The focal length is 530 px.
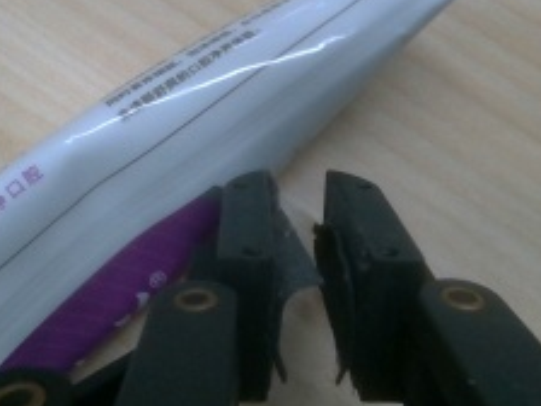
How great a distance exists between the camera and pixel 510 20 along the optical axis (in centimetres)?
14.7

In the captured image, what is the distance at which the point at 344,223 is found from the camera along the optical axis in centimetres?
8.5

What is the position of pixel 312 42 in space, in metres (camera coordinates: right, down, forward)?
(0.007, -0.029, 0.093)

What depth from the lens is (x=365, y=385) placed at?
0.254 ft

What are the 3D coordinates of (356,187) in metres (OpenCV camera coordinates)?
(0.015, -0.003, 0.093)

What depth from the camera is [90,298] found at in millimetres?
85

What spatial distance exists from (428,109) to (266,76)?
61mm

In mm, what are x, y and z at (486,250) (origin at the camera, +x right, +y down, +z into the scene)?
(51, 11, 128)

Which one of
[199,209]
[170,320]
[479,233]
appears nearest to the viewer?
[170,320]

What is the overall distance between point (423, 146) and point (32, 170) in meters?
0.09

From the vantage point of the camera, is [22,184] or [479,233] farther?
[479,233]

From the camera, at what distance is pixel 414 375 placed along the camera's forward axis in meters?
0.07

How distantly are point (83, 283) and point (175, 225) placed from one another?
1.8cm

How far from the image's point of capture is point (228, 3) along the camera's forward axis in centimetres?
13.8

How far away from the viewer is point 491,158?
0.13 meters

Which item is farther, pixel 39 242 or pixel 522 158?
pixel 522 158

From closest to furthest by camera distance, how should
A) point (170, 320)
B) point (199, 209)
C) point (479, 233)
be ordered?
point (170, 320) < point (199, 209) < point (479, 233)

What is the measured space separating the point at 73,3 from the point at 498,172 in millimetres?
118

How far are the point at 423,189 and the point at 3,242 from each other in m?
0.09

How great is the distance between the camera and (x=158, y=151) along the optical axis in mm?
85

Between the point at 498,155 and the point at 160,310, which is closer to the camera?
the point at 160,310

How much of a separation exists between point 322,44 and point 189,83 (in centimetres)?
2.5

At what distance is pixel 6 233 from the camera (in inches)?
2.98
